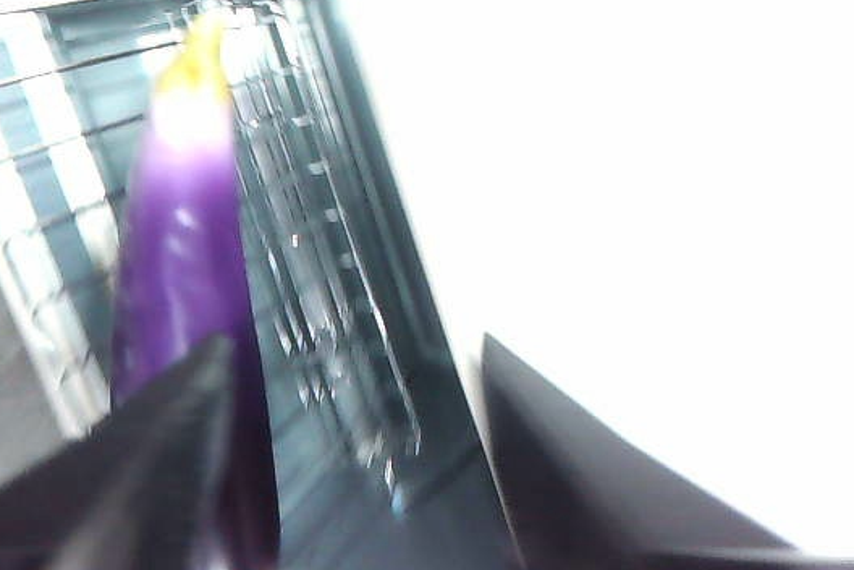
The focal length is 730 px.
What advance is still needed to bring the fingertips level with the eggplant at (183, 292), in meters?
0.005 m
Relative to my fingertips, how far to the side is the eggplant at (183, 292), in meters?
left by 0.029 m
